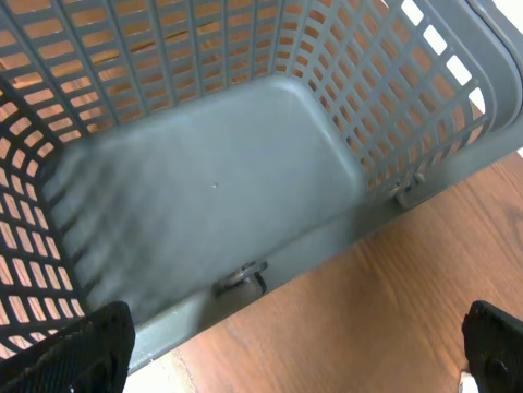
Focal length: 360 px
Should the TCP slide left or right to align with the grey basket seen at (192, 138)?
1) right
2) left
2
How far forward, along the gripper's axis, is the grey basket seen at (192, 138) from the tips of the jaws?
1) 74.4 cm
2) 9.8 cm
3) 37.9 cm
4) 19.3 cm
3
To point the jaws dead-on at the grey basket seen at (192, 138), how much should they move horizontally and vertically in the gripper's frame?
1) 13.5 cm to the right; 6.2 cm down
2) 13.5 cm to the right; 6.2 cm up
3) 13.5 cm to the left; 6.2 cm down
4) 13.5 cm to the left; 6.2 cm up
3
